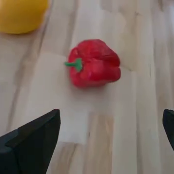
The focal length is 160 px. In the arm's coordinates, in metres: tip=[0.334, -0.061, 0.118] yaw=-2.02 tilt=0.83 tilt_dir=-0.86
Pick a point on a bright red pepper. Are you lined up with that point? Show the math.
Bright red pepper: pixel (93, 63)
Spot straight below the gripper: (69, 134)
Error right in the picture ≈ 0.010 m
Error up in the picture ≈ 0.080 m
Picture right, in the arm's axes = (cos(yaw), sin(yaw)) = (cos(-2.02), sin(-2.02)) = (-0.434, -0.901)
Picture up, in the arm's axes = (-sin(yaw), cos(yaw)) = (0.901, -0.434)
Move = error right · picture right + error up · picture up = 0.010 · (-0.434, -0.901) + 0.080 · (0.901, -0.434) = (0.068, -0.044) m
New position = tip + move = (0.334, -0.061) + (0.068, -0.044) = (0.402, -0.105) m
Length of the move = √(0.068² + (-0.044)²) = 0.081 m
Lined up (within 0.02 m)? 0.081 ≥ 0.02, so no
